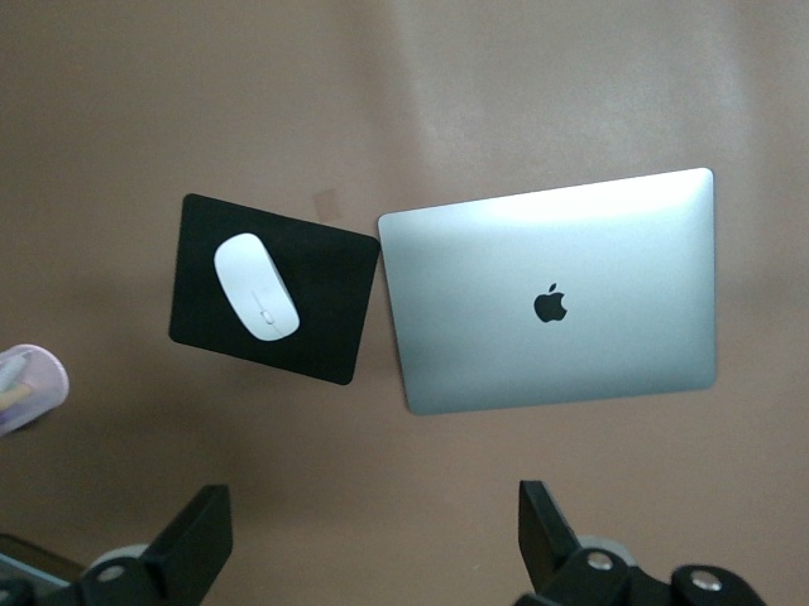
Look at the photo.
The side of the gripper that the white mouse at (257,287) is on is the left.
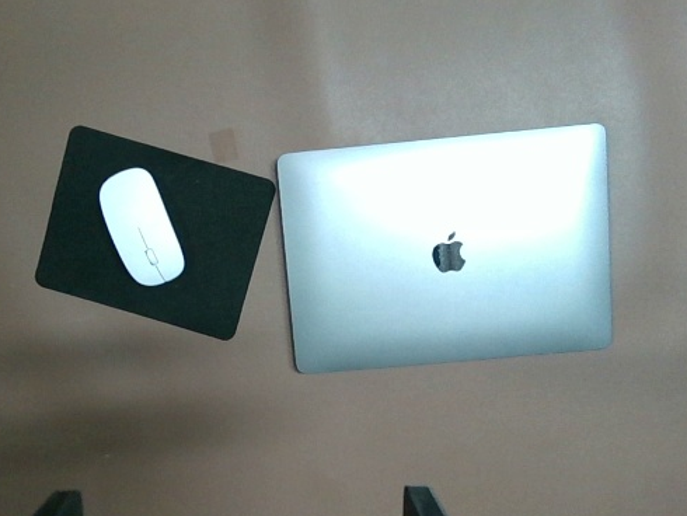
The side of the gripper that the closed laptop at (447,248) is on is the right.
